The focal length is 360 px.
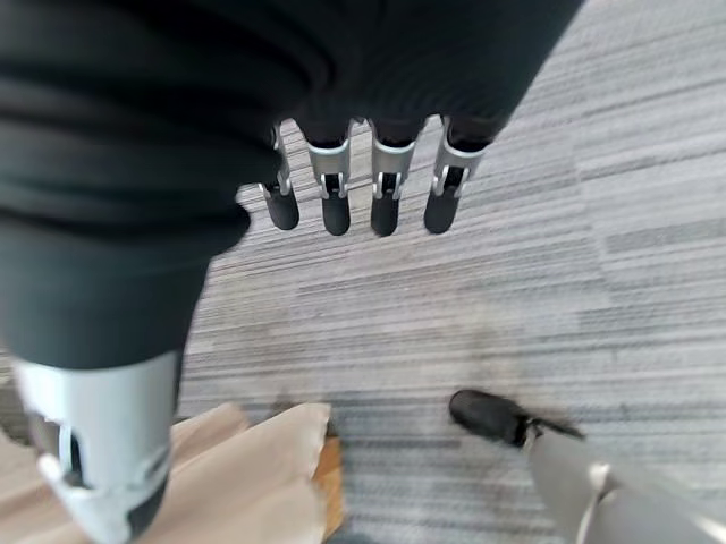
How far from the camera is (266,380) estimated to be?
0.661 metres

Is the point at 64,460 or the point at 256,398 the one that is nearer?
the point at 64,460

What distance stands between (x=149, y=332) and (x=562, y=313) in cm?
58.4

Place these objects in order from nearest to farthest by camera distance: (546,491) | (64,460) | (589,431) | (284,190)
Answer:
(64,460), (284,190), (546,491), (589,431)

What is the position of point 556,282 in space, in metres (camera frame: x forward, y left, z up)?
(0.534, -0.312, 0.010)

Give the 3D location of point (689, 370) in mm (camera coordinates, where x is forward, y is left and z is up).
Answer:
(476, -459, -108)

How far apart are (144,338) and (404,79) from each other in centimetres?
6.7

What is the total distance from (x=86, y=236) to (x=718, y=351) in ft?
2.228

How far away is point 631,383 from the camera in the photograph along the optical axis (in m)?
0.495

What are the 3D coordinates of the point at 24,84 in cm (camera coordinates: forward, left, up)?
(4.1, 3.8, 2.4)

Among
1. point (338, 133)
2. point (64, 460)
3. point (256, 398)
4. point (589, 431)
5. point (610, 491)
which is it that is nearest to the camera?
point (64, 460)

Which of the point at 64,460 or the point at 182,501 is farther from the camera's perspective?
the point at 182,501

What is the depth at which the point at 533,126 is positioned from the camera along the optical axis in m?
0.568

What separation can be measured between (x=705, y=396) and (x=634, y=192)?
29.1 centimetres

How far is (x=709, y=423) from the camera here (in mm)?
462

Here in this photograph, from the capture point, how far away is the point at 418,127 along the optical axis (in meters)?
0.127

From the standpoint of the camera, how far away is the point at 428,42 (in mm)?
61

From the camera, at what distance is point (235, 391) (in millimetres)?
681

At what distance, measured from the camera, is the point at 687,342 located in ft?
1.573

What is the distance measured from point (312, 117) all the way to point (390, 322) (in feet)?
1.762

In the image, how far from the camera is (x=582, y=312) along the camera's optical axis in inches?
20.49

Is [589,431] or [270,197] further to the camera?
[589,431]

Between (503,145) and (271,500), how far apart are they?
59.4 centimetres
